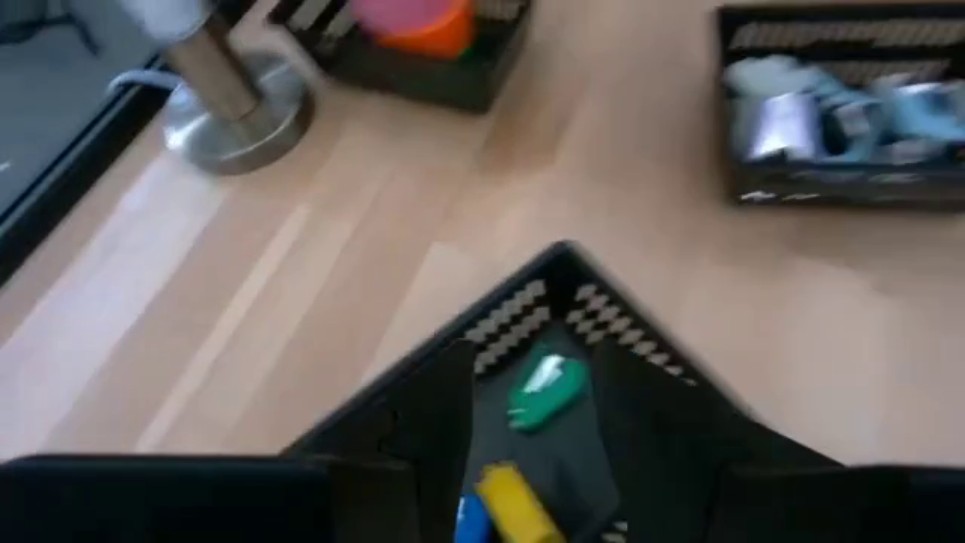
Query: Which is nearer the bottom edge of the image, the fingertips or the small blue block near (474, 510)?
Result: The small blue block near (474, 510)
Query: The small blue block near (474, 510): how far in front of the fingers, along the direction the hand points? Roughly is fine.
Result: Around 6 centimetres
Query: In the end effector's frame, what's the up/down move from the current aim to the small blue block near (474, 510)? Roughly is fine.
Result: 11 centimetres down
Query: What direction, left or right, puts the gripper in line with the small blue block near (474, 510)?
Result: Left
